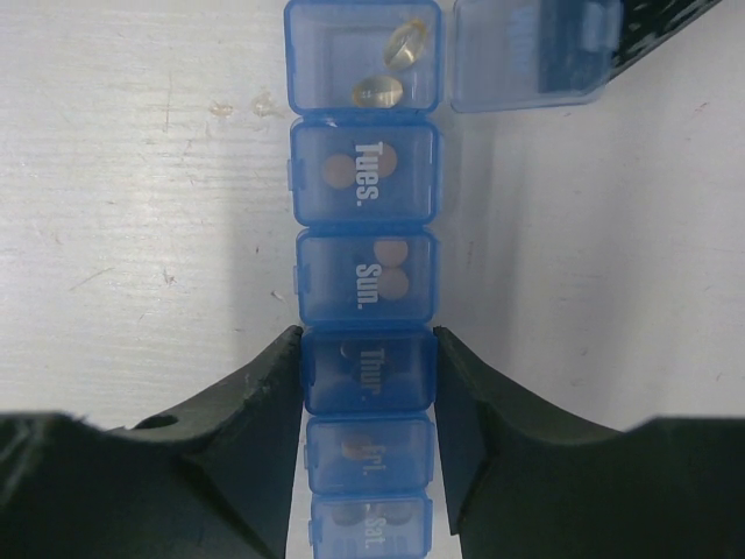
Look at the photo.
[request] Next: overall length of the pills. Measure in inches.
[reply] 0.5 inches
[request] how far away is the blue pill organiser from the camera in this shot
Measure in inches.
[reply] 4.9 inches
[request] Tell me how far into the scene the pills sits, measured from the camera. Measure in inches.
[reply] 4.5 inches
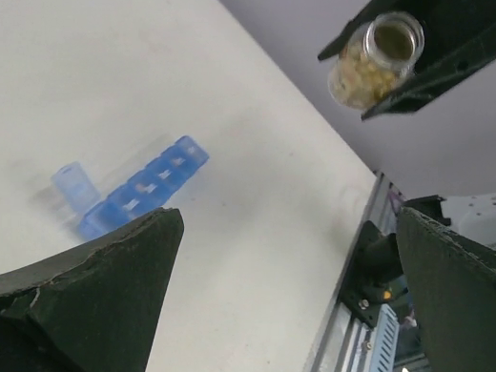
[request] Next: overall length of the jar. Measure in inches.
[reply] 3.2 inches
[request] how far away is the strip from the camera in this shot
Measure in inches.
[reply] 14.0 inches
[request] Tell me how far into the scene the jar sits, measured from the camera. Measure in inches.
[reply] 9.5 inches
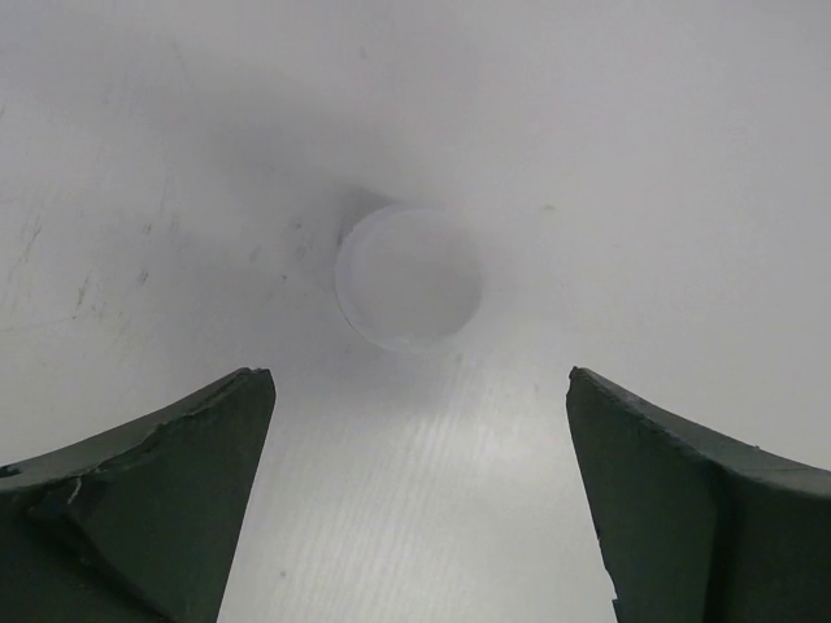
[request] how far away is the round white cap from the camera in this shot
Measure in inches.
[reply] 9.1 inches
